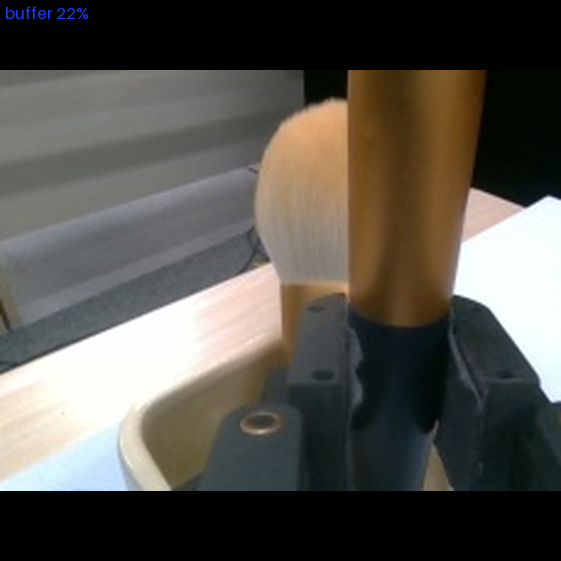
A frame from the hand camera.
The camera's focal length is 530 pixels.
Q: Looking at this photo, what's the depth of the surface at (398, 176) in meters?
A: About 0.075 m.
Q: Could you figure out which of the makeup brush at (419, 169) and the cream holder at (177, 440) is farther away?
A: The cream holder.
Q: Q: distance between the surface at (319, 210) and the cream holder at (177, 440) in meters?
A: About 0.073 m.
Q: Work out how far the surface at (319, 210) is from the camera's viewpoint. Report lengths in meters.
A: About 0.139 m.
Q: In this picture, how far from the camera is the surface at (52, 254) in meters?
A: About 1.647 m.
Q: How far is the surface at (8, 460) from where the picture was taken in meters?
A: About 0.283 m.
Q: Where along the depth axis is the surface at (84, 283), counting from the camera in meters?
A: About 1.581 m.
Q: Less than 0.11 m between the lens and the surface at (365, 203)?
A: Yes.
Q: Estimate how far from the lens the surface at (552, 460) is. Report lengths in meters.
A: About 0.060 m.
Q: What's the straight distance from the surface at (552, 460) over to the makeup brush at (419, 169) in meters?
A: About 0.042 m.
